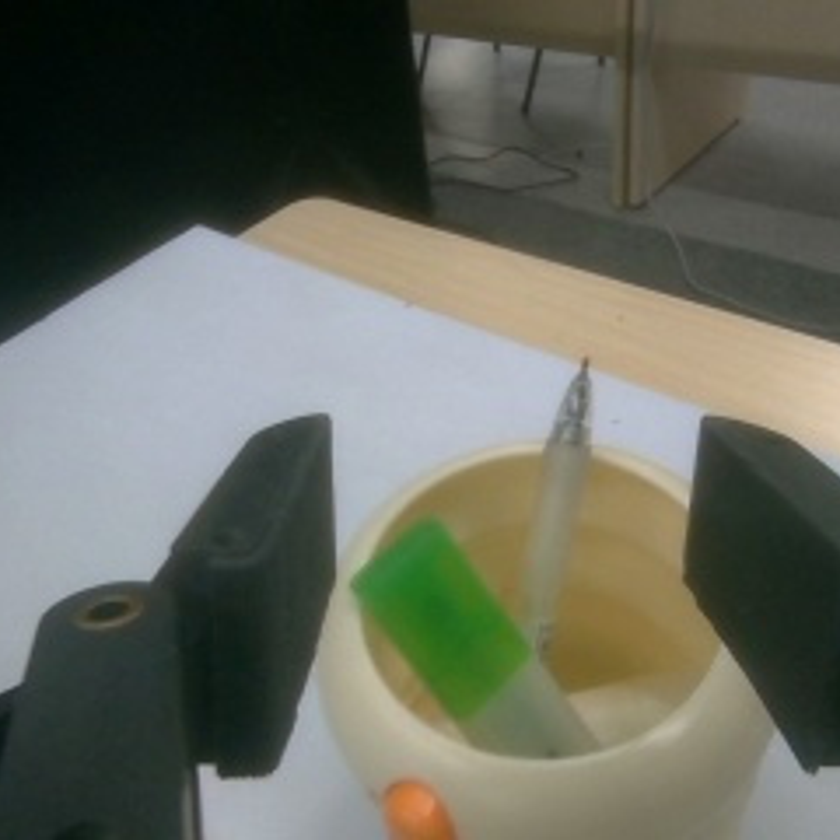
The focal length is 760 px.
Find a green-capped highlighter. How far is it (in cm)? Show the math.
Position in the image: (432, 603)
Edges: (433, 690), (517, 627)
Span in the image = √((517 - 433)² + (690 - 627)²) = 105 px
Real span ≈ 2.3 cm
Distance from the camera = focal length × real span / span in the image = 760 × 2.3 / 105 = 16.6 cm
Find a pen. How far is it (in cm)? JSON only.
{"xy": [565, 453], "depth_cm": 18.0}
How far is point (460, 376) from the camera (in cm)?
37.3
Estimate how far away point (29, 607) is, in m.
0.303
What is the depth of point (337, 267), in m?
0.500
